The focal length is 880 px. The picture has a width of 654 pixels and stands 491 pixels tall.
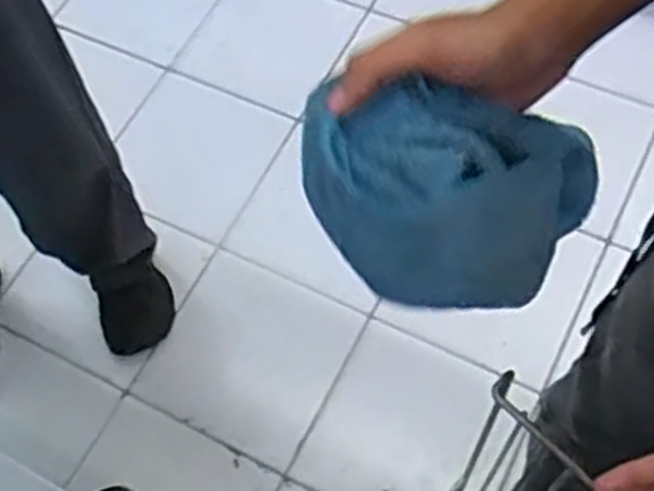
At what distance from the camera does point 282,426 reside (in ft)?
4.656

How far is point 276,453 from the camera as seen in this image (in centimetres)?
139.2

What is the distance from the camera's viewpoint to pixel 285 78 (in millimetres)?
1792

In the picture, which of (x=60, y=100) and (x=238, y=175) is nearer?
(x=60, y=100)

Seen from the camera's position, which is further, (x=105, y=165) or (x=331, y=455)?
(x=331, y=455)

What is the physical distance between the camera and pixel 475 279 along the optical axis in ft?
1.678

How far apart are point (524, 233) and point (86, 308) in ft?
3.646

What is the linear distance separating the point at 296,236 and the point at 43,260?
451 mm

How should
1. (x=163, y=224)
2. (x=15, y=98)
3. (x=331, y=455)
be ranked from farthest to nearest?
(x=163, y=224), (x=331, y=455), (x=15, y=98)

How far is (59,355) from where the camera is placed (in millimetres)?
1470

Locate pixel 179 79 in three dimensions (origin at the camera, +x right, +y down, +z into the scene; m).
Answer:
(-0.298, -0.334, 1.768)

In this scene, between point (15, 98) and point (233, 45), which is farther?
point (233, 45)

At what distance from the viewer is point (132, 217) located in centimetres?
130.9

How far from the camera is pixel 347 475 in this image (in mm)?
1377

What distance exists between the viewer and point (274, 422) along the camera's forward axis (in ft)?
4.670

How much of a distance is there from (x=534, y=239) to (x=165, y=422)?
1001 millimetres

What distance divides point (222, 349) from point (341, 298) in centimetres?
22.5

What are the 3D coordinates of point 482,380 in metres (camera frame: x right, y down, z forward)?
(0.252, 0.220, 1.439)

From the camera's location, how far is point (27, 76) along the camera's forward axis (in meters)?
1.029

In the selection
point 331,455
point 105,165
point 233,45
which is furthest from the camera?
point 233,45

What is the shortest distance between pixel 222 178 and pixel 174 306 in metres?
0.287

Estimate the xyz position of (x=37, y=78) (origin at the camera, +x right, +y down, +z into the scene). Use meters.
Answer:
(-0.347, -0.200, 1.041)

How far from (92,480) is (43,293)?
354mm
